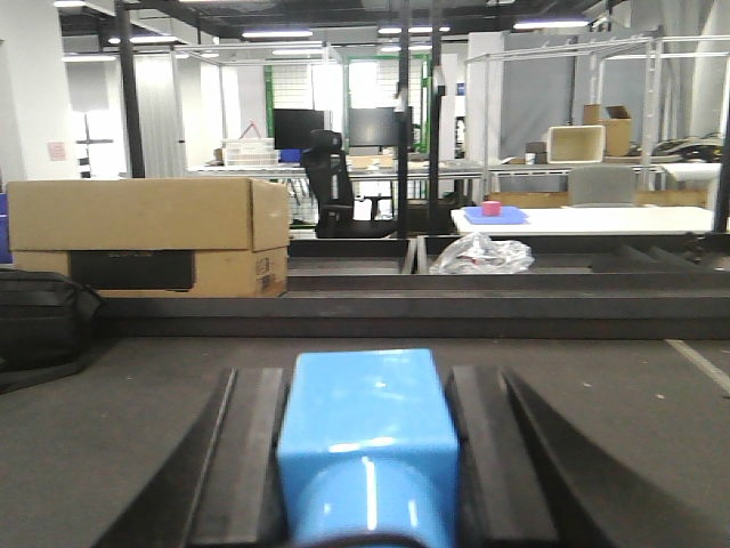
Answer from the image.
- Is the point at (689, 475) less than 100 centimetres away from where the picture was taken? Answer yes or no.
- Yes.
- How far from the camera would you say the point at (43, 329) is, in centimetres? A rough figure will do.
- 91 centimetres.
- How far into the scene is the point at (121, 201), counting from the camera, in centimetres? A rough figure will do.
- 101 centimetres.
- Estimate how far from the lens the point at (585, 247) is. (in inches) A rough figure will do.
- 72 inches.
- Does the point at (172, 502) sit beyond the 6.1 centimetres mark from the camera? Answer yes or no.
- Yes.
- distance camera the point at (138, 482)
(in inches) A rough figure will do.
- 24 inches.
